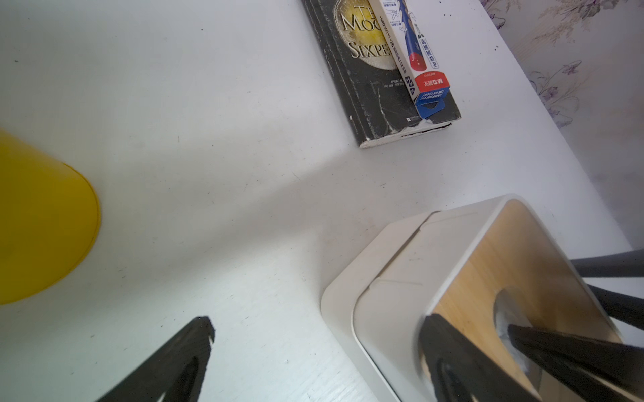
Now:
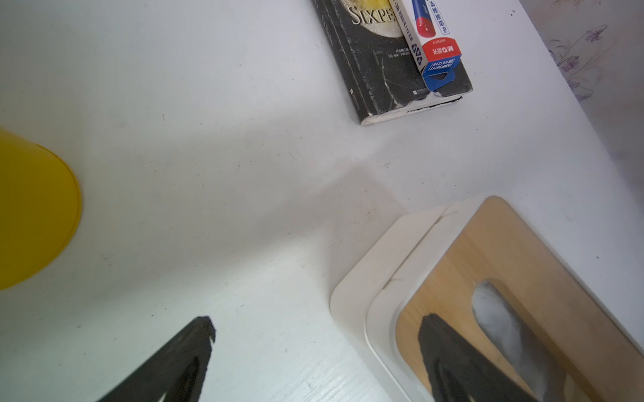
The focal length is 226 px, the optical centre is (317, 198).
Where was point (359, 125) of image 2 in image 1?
[358, 148]
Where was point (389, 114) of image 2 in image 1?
[385, 138]
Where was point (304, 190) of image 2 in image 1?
[306, 208]
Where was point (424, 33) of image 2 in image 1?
[416, 67]
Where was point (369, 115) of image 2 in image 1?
[367, 139]
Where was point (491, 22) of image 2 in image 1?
[477, 56]
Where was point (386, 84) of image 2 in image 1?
[382, 112]
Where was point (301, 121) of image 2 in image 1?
[304, 144]
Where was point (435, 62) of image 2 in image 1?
[426, 92]
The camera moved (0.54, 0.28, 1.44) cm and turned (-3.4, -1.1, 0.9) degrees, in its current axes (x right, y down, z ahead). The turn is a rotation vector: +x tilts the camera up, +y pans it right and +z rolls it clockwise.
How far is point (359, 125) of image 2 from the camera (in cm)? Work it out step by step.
Match in image 1: (358, 148)
Lens distortion: small
With the camera's turn undone = (358, 148) rotated by (3.4, 1.1, -0.9) degrees = (362, 133)
Shift in y = 133 − 125 = 8 px, too small to triangulate
Depth ≈ 23.1 cm
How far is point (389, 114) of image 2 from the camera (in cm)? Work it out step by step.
Match in image 1: (385, 138)
Lens distortion: small
With the camera's turn undone = (385, 138) rotated by (3.4, 1.1, -0.9) degrees = (390, 122)
Shift in y = 122 − 114 = 8 px, too small to triangulate
Depth ≈ 22.5 cm
